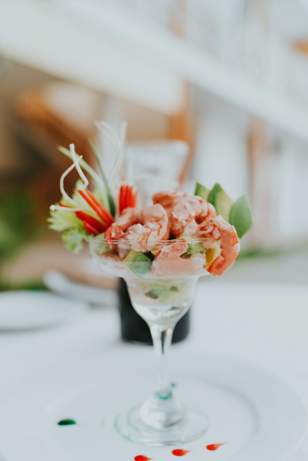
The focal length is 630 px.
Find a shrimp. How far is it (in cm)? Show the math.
Position in the image: (140, 227)
Edge pixels: (105, 235), (168, 221)
Apparent span = √((168 - 105)² + (235 - 221)²) = 65 px
Real span ≈ 5.0 cm
Depth = focal length × real span / apparent span = 630 × 5.0 / 65 = 48.5 cm
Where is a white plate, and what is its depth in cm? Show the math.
Position in the image: (77, 290)
Edge pixels: (43, 279), (116, 301)
Apparent span = √((116 - 43)² + (301 - 279)²) = 76 px
Real span ≈ 10.2 cm
Depth = focal length × real span / apparent span = 630 × 10.2 / 76 = 84.6 cm
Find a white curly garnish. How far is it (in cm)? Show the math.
Position in the image: (62, 181)
Edge pixels: (66, 199), (75, 153)
Apparent span = √((75 - 66)² + (199 - 153)²) = 47 px
Real span ≈ 3.9 cm
Depth = focal length × real span / apparent span = 630 × 3.9 / 47 = 52.3 cm
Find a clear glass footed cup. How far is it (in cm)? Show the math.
Position in the image: (161, 317)
Edge pixels: (153, 243), (166, 444)
Apparent span = √((166 - 153)² + (444 - 243)²) = 201 px
Real span ≈ 16.5 cm
Depth = focal length × real span / apparent span = 630 × 16.5 / 201 = 51.7 cm
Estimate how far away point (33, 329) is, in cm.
71.7
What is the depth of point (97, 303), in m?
0.829
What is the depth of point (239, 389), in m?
0.568
